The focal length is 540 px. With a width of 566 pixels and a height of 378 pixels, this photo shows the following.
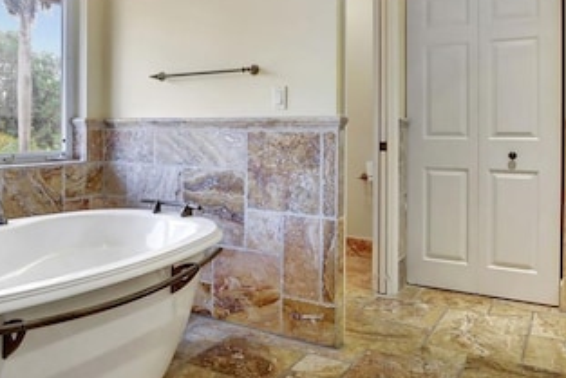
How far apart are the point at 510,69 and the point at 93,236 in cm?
264

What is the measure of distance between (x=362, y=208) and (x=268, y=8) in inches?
88.9

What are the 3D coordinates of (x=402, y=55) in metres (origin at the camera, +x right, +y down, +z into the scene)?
(0.76, -0.89, 3.72)

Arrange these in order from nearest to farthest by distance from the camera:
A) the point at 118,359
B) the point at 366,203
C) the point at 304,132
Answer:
the point at 118,359 < the point at 304,132 < the point at 366,203

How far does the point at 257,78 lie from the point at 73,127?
1262 millimetres

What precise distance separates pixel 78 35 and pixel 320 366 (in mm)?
2370

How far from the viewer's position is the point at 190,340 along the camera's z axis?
8.94 feet

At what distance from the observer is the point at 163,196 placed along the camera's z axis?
3.17 meters

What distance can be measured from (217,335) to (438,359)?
3.43 feet

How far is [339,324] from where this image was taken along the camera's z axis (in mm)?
2770

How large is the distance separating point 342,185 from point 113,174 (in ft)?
4.92

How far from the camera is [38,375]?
4.88 ft

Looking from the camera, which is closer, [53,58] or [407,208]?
[53,58]

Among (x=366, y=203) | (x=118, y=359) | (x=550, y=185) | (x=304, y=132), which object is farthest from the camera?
(x=366, y=203)

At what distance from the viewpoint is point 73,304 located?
1526 millimetres

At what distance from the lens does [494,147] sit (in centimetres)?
360

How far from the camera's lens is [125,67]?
3281 mm

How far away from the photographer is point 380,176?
3558 mm

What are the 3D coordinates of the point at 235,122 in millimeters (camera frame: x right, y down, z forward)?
(-262, -361, 2890)

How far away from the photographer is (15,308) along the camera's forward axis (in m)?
1.35

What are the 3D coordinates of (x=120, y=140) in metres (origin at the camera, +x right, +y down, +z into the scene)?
(-1.03, -0.31, 3.30)

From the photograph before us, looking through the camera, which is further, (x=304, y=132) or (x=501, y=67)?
(x=501, y=67)

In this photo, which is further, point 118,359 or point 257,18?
point 257,18
